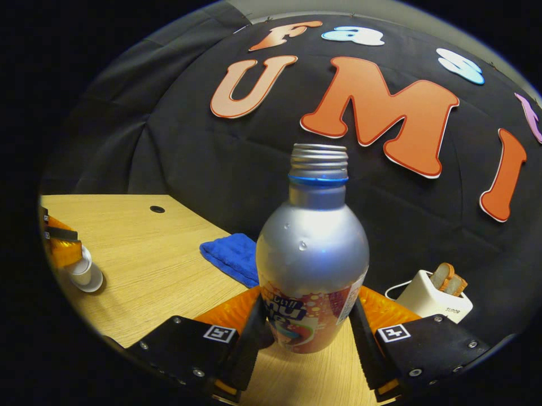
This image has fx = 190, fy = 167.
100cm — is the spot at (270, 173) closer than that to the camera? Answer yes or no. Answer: yes
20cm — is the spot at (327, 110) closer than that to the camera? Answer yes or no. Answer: no
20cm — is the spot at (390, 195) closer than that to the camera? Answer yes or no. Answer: no
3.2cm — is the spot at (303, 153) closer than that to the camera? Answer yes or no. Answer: no
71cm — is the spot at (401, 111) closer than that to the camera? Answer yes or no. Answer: yes
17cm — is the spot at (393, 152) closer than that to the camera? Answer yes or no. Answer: no
